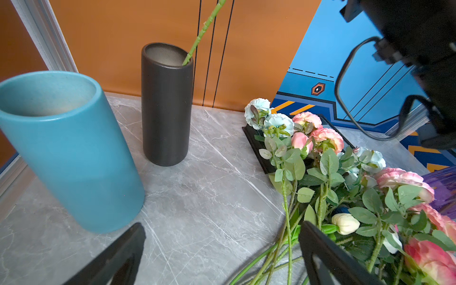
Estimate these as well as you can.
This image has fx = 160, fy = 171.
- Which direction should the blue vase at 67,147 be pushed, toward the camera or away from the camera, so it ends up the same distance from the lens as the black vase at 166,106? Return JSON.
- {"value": "away from the camera"}
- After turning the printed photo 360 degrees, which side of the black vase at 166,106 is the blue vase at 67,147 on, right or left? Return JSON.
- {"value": "left"}
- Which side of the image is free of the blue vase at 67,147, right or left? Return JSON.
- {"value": "right"}
